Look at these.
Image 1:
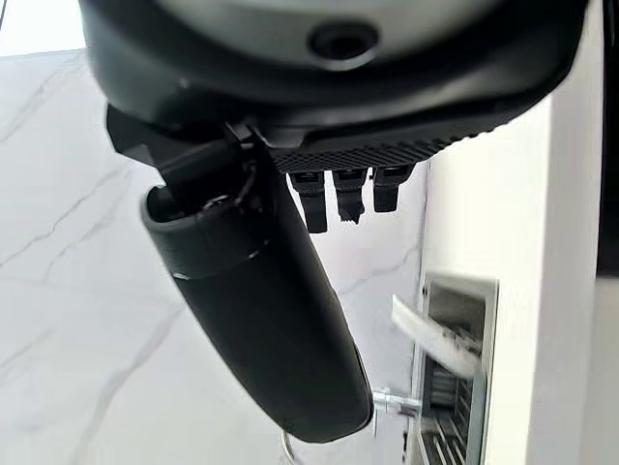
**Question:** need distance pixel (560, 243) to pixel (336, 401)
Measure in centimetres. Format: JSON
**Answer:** {"value_cm": 24.0}

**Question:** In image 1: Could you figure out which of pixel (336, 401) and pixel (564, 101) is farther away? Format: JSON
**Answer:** {"value": "pixel (564, 101)"}

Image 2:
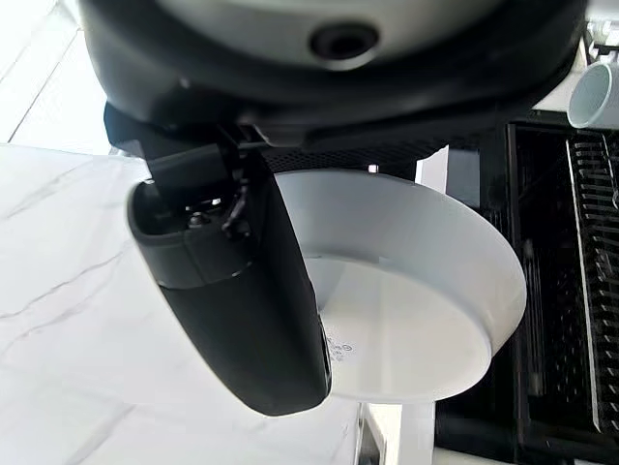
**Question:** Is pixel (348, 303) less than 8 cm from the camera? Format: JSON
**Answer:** {"value": false}

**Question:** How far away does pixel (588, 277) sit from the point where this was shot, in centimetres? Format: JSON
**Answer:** {"value_cm": 42.1}

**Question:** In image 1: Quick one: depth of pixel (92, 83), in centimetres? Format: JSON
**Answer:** {"value_cm": 94.4}

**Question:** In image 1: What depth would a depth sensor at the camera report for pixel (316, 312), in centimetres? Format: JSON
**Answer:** {"value_cm": 7.3}

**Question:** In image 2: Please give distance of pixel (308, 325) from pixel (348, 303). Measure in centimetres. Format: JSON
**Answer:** {"value_cm": 5.9}

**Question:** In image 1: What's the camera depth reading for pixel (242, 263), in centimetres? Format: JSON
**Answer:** {"value_cm": 6.3}

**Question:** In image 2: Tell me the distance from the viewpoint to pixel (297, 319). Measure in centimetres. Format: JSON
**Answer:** {"value_cm": 6.8}

